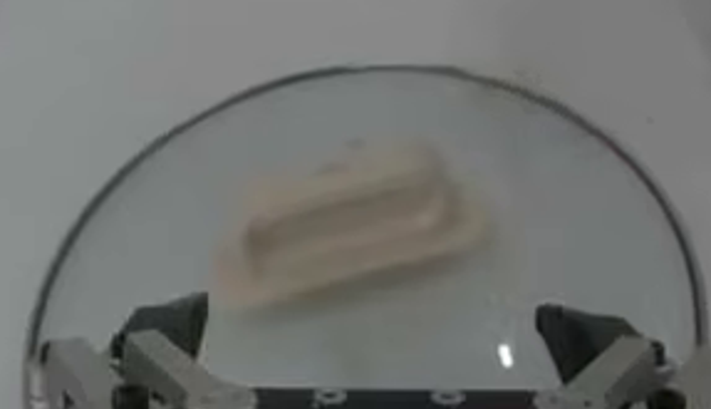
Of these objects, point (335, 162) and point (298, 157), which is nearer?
point (335, 162)

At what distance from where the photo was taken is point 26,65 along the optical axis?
19.27 inches

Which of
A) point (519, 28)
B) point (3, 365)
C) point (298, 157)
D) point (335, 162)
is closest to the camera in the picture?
point (335, 162)

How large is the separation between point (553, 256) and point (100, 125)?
25.2 centimetres

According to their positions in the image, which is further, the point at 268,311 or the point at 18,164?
the point at 18,164

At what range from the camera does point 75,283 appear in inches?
14.47

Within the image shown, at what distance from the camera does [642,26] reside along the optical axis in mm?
445

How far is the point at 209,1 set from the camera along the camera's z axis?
1.677ft

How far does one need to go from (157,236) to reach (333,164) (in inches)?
4.30

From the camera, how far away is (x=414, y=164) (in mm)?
311

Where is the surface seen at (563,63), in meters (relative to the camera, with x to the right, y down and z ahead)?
(0.111, -0.076, 0.433)

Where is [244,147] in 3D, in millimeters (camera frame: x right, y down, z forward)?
(-56, -29, 408)

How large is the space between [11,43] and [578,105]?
0.350 meters

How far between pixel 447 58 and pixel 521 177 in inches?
3.93

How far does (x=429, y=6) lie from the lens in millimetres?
480

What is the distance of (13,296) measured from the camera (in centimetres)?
37.3

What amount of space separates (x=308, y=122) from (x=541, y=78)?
12.5 cm

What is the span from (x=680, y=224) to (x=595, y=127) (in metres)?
0.066

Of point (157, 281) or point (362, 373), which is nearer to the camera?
point (362, 373)

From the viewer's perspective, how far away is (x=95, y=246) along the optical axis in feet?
1.247

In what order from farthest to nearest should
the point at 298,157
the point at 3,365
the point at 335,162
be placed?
the point at 298,157
the point at 3,365
the point at 335,162

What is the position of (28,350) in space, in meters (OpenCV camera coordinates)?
(-0.139, 0.061, 0.349)

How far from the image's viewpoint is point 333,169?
311mm
